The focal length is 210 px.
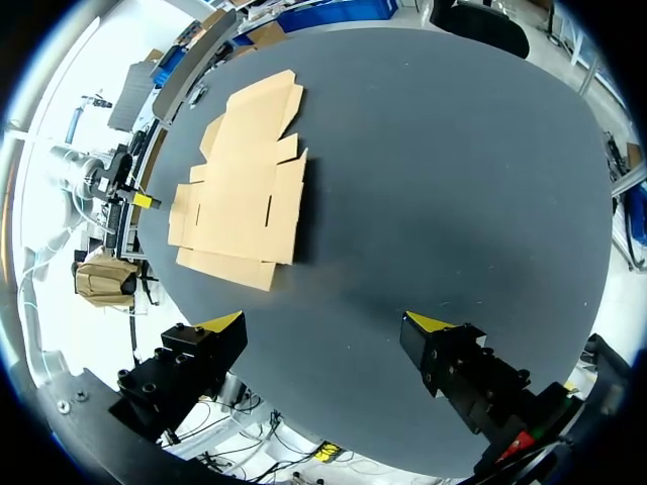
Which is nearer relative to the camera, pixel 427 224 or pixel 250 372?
pixel 427 224

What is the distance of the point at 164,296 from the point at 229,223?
2.353m

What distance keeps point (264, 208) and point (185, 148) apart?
40.5 cm

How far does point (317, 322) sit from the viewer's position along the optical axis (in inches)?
9.32

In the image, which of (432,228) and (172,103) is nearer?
(432,228)

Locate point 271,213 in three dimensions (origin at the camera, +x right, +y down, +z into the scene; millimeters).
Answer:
(-73, -39, 277)

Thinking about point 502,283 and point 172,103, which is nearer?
point 502,283

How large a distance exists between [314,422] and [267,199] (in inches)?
12.95

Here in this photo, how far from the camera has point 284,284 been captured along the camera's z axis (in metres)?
0.261

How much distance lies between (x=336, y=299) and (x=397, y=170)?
0.159 meters

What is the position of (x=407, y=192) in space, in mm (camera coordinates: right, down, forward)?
(87, -53, 209)

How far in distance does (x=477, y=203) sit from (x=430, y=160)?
70 mm

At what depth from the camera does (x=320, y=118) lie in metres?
0.267

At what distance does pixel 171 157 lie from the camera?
0.495 metres

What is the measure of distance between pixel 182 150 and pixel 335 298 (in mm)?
574

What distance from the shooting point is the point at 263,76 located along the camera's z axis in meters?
0.350

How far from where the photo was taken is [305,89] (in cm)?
28.9

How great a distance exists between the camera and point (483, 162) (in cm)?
17.3

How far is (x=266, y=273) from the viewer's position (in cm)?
27.0

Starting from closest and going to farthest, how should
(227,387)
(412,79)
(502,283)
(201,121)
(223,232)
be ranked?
(502,283)
(412,79)
(223,232)
(201,121)
(227,387)

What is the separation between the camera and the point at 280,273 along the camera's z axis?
26.6 centimetres

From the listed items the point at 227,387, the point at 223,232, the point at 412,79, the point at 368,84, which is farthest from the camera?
the point at 227,387

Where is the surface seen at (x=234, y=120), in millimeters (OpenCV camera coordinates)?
(-190, -254, 360)
